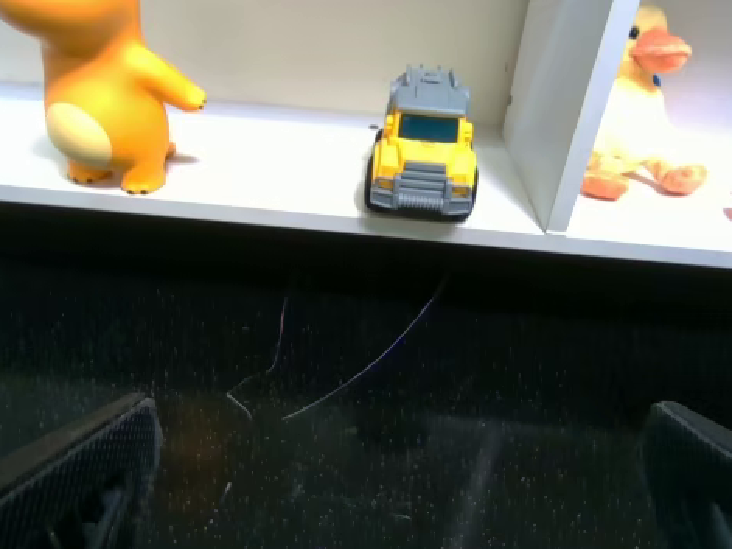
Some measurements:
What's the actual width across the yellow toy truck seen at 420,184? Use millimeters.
53 mm
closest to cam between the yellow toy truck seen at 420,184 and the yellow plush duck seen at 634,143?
The yellow toy truck
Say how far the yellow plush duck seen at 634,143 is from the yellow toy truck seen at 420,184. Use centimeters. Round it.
17 cm
